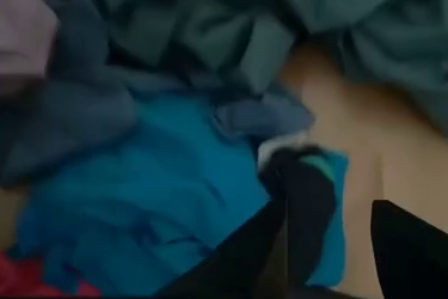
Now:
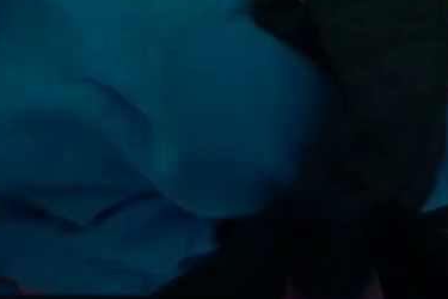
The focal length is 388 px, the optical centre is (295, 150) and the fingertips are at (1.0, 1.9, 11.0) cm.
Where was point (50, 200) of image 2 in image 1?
[158, 225]
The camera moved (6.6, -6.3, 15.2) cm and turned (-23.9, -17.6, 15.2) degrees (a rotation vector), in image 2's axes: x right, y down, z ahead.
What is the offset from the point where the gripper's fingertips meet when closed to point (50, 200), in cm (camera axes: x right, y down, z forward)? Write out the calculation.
Match in image 1: (158, 225)
Lens distortion: small
Without the rotation = (158, 225) rotated by (23.9, 17.6, -15.2) degrees = (285, 78)
Parallax in x = 285 - 50 = 235 px
Pixels from centre = 285 - 295 = -10 px
Depth = (focal length * move right - pixels from centre * move ahead) / parallax = (388 * 6.6 - (-10) * 15.2) / 235 = (2560.8 - (-152)) / 235 = 2712.8 / 235 = 11.5 cm
Right of the camera = (x - centre x) * depth / focal length = (50 - 295) * 11.5 / 388 = -7.3 cm
Down from the camera = (y - centre y) * depth / focal length = (200 - 150) * 11.5 / 388 = 1.5 cm
Offset = (right, down, depth) - fingertips = (-7.3, 1.5, 11.5) - (1.0, 1.9, 11.0) = (-8.3, -0.4, 0.5) cm
Would the fingertips close on that exact spot? no
